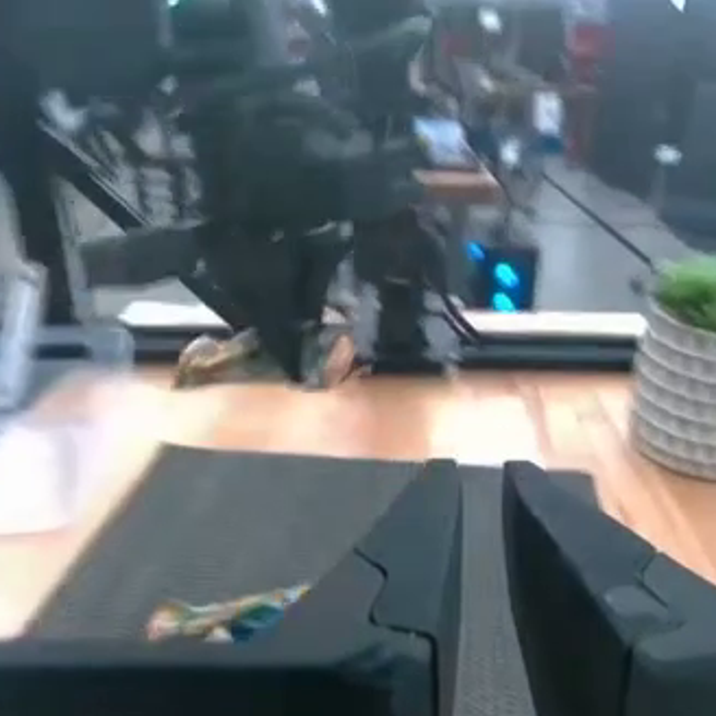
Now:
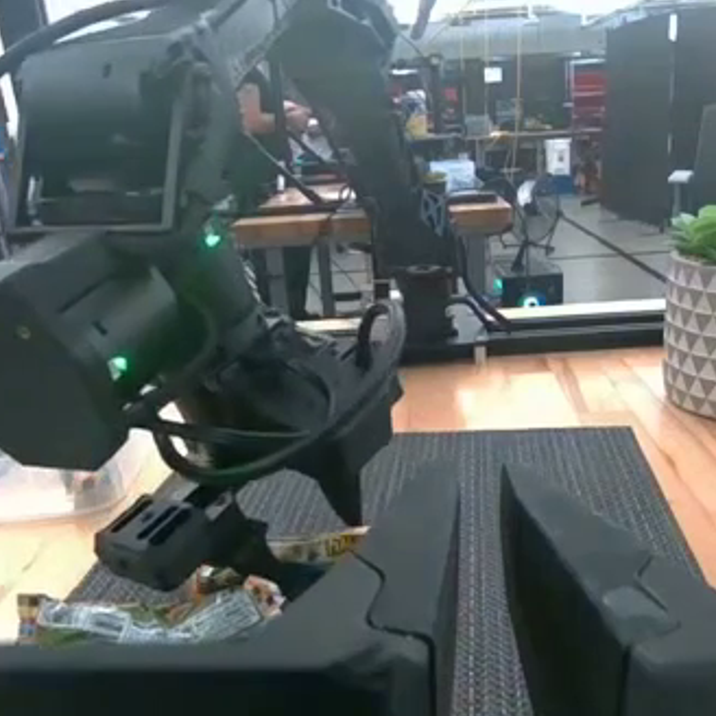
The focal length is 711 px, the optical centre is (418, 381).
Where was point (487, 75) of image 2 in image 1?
[483, 17]
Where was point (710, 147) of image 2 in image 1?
[699, 133]
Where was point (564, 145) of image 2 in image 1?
[554, 103]
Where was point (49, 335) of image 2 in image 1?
moved
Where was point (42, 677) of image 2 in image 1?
on the gripper
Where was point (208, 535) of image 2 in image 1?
moved
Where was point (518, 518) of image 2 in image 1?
on the gripper
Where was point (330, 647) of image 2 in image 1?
on the gripper
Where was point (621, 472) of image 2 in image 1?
hidden
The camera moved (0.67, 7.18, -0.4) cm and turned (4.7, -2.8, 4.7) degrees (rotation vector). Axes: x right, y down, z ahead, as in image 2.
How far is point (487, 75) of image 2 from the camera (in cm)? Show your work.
Match in image 1: (483, 17)
Lens distortion: small
With the camera's turn undone = (483, 17) rotated by (-4.7, 2.8, -4.7) degrees = (488, 81)
Parallax in y = 81 − 75 = 6 px, too small to triangulate
Depth ≈ 437.0 cm
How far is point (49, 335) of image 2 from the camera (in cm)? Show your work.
Match in image 1: it moved, so can't triangulate
Depth ≈ 23.0 cm
